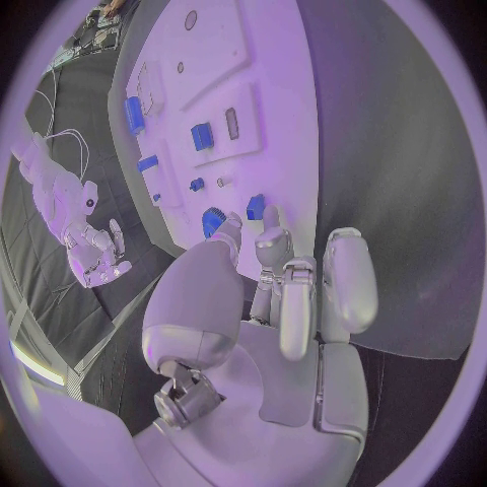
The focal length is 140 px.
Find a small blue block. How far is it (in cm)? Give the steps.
Pixel: (202, 134)
Edge pixels: (199, 124), (205, 147)
Span in pixels = sqrt((205 - 199)^2 + (147 - 124)^2) = 24 px
Actual span: about 2.3 cm
Distance from the camera = focal length * actual span / span in pixels = 140 * 2.3 / 24 = 13.4 cm
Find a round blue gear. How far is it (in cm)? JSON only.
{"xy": [212, 218], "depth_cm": 20.2}
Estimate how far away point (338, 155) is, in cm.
9.1
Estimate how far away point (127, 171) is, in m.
0.423
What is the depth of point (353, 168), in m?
0.088
